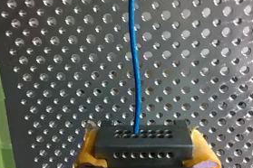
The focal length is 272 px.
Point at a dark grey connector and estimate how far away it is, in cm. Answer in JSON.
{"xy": [143, 144], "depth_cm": 11.4}
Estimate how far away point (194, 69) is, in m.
0.292
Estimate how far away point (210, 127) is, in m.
0.315
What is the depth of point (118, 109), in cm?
31.8
